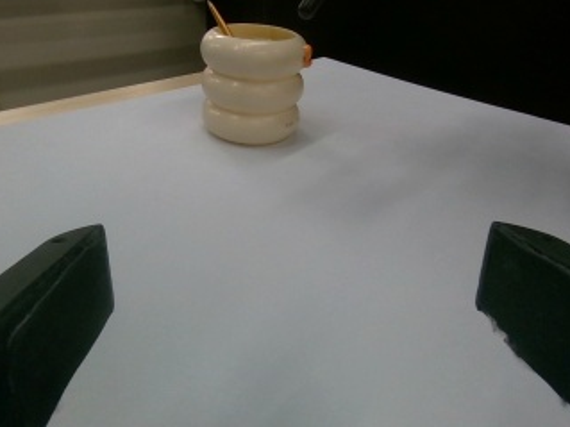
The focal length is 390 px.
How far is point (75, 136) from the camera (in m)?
0.382
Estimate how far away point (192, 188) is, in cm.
31.9
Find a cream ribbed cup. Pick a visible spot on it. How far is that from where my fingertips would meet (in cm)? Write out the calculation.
Where the fingertips would meet: pixel (288, 238), depth ≈ 11.4 cm
Cream ribbed cup: pixel (252, 83), depth ≈ 35.3 cm
Ahead = object depth - fingertip depth = 35.3 - 11.4 = 23.9 cm
Right of the fingertips ≈ -1.2 cm
Down from the fingertips ≈ -12.6 cm
Total distance = sqrt(ahead^2 + right^2 + down^2) = sqrt(23.9^2 + (-1.2)^2 + (-12.6)^2) = 27.0 cm
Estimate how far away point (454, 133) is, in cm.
45.4
